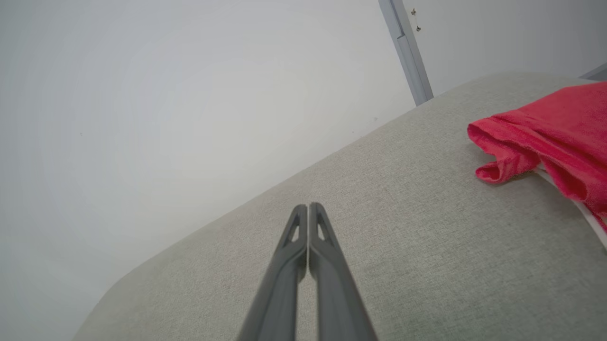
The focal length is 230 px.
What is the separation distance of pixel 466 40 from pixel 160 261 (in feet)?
2.825

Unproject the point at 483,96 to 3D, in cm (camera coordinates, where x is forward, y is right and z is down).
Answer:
(29.7, 23.5, -9.6)

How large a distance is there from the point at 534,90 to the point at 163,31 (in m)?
0.582

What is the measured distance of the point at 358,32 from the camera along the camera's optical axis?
20.07 inches

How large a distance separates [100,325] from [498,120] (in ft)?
2.469

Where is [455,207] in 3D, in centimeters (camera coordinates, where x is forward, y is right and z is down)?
(20.2, 13.4, 3.2)

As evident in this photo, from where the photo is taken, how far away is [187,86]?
1.562 feet

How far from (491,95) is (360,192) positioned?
0.208 m

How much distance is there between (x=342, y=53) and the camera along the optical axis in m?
0.517

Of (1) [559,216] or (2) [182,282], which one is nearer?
(1) [559,216]

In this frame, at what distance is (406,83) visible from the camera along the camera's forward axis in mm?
566

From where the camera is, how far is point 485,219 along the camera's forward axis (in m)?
0.181

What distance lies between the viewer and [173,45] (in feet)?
1.467

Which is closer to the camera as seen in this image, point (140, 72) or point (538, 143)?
point (538, 143)

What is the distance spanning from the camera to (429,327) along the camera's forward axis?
0.512 ft

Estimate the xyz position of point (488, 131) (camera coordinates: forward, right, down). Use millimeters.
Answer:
(205, 166, -35)

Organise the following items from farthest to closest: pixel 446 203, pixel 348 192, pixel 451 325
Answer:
pixel 348 192, pixel 446 203, pixel 451 325

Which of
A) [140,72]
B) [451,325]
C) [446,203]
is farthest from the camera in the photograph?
[140,72]

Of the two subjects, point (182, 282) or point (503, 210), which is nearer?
point (503, 210)

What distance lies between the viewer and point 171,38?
44.2cm

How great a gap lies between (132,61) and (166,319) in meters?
0.459

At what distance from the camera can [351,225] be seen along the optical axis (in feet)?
0.836

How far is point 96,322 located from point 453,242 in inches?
28.14
